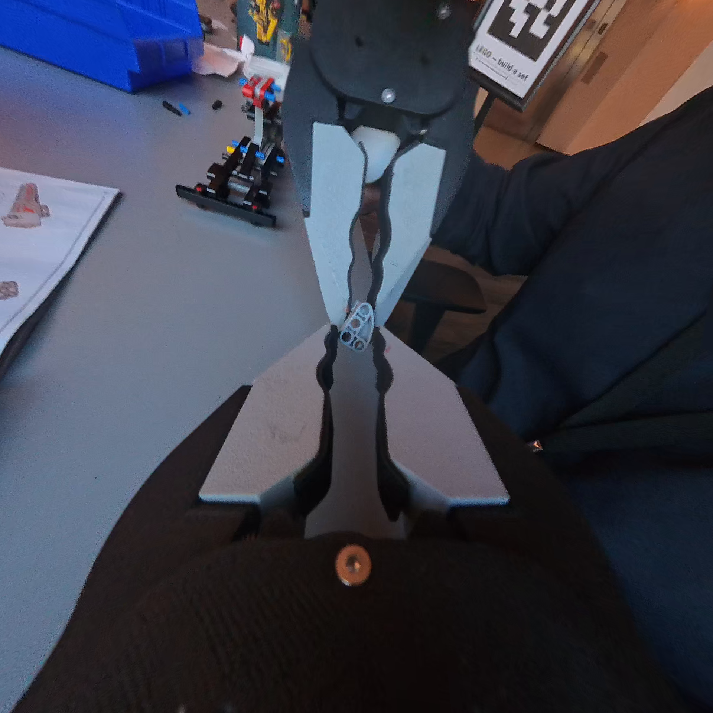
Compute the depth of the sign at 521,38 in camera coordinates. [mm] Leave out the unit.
719
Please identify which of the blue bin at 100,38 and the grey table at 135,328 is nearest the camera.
grey table
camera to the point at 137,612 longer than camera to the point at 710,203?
nope
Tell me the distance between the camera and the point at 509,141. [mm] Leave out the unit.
4851
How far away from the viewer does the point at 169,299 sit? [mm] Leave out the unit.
208
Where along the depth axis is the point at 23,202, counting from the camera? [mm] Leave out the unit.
218
